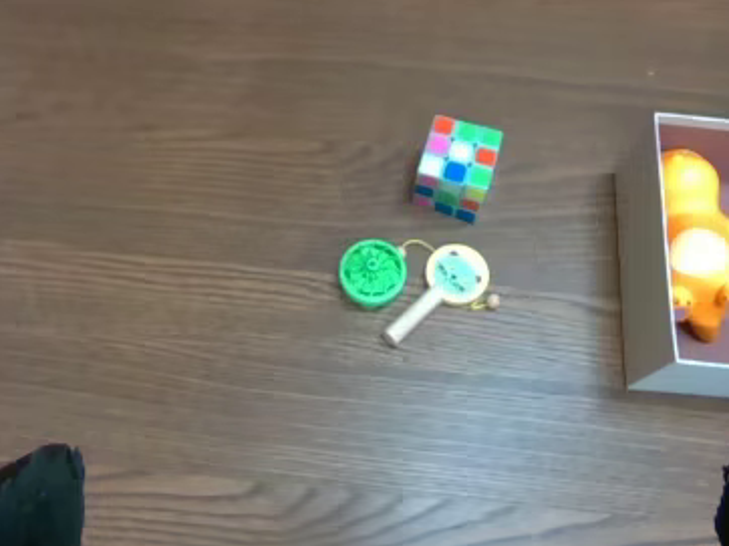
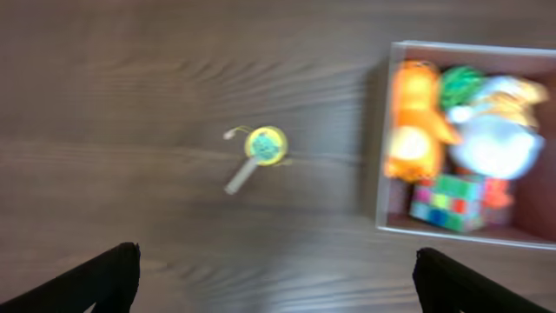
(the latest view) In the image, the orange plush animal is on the right.
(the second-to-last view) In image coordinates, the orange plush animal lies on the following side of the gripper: right.
